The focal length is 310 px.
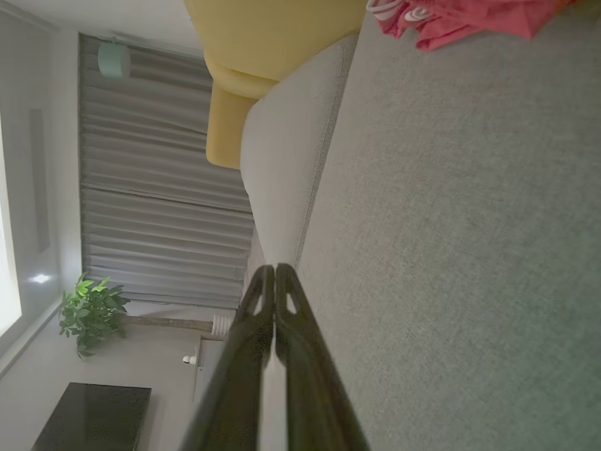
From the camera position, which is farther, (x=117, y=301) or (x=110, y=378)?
(x=117, y=301)

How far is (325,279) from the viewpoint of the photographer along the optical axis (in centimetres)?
31.4

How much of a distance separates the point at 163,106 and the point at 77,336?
8.614ft

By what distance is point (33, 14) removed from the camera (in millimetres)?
2449

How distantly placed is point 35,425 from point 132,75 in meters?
3.32

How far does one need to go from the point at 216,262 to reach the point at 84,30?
9.042ft

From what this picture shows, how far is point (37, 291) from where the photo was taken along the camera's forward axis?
3.22 m

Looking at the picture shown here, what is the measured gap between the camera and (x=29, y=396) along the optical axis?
2.31 m

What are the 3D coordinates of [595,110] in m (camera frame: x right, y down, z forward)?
(0.105, -0.041, 0.119)

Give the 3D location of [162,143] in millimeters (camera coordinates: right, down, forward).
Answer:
(-1544, -912, 3434)

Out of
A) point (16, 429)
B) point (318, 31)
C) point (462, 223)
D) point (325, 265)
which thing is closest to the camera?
point (462, 223)

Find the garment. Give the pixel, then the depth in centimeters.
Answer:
[468,18], 15.8 centimeters

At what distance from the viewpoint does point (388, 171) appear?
0.787 feet

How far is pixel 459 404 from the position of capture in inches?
5.84

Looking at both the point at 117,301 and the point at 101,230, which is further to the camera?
the point at 101,230

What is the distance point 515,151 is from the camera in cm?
14.7

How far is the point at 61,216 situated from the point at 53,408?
82.41 inches

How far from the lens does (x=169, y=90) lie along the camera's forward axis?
330.0 cm
